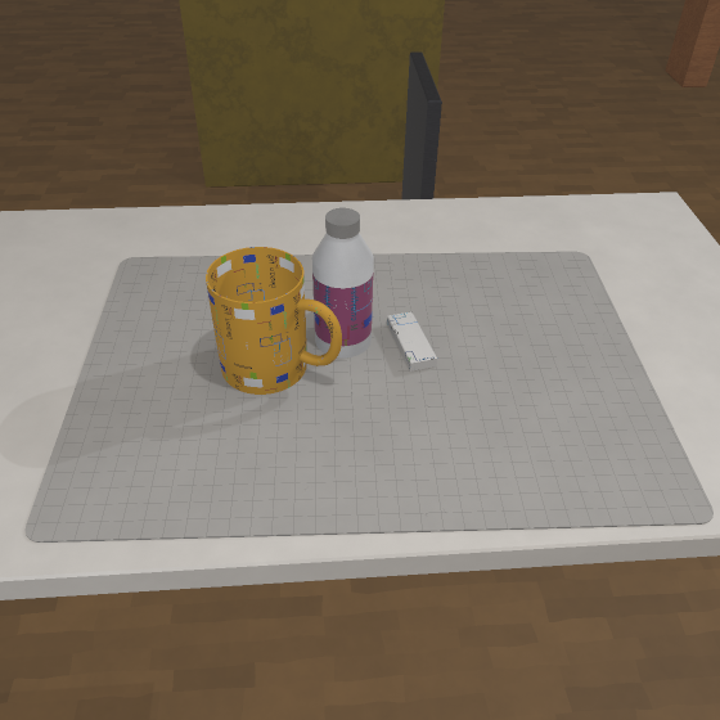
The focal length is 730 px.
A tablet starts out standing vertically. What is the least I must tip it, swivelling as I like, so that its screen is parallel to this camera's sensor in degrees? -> 42 degrees
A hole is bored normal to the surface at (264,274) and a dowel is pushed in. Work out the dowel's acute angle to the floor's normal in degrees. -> 90 degrees
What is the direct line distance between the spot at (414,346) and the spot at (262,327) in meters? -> 0.160 m
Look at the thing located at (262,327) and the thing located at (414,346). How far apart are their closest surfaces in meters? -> 0.074 m
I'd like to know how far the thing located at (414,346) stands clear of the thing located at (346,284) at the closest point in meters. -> 0.021 m
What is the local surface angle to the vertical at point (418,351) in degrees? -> 90 degrees
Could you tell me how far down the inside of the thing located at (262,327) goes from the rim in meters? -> 0.103 m
